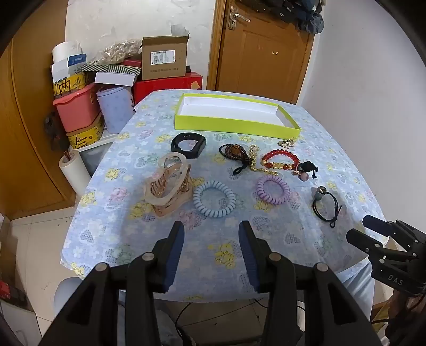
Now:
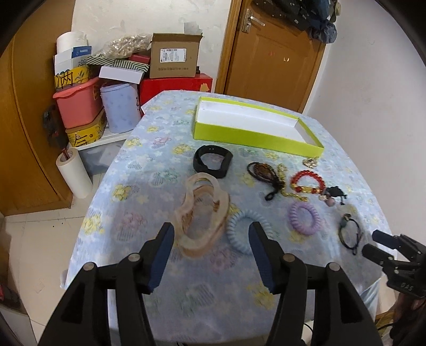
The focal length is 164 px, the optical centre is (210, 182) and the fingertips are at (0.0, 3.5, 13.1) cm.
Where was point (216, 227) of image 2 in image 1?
[176, 189]
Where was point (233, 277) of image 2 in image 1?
[196, 236]
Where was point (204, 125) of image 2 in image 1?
[183, 116]
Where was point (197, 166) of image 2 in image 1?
[173, 149]
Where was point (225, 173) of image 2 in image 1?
[197, 153]
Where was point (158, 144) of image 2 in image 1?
[144, 135]
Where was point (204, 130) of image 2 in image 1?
[183, 121]
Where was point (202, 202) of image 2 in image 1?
[175, 177]
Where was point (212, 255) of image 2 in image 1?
[179, 217]
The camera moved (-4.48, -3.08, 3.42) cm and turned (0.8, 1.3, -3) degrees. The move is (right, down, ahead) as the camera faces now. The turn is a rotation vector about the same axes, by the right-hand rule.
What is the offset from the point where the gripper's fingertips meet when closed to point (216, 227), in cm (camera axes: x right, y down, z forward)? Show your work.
In image 1: (176, 189)
Lens distortion: small
With the camera's turn undone = (176, 189) rotated by (-0.8, -1.3, 3) degrees = (172, 189)
Disparity in x = 172 − 216 = -44 px
Pixels from centre = 172 − 210 = -38 px
Depth = (focal length × move right − pixels from centre × move ahead) ÷ disparity = (164 × (-4.48) − (-38) × 3.42) ÷ (-44) = (-734.72 − (-129.96)) ÷ (-44) = -604.76 ÷ (-44) = 13.7 cm
Right of the camera = (x − centre x) × depth ÷ focal length = (216 − 210) × 13.7 ÷ 164 = 0.5 cm
Down from the camera = (y − centre y) × depth ÷ focal length = (227 − 182) × 13.7 ÷ 164 = 3.8 cm
Offset = (right, down, depth) − fingertips = (0.5, 3.8, 13.7) − (0.0, 3.5, 13.1) = (0.5, 0.3, 0.6) cm
If I closed now, would that point be between the fingertips? maybe
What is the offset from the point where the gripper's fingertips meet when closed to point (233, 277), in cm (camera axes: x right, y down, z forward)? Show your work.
In image 1: (196, 236)
Lens distortion: too large to triangulate
Depth ≈ 13.8 cm
Right of the camera ≈ 2.2 cm
Down from the camera ≈ 9.1 cm
Offset = (right, down, depth) − fingertips = (2.2, 9.1, 13.8) − (0.0, 3.5, 13.1) = (2.2, 5.6, 0.7) cm
If I closed now, would that point be between the fingertips? no
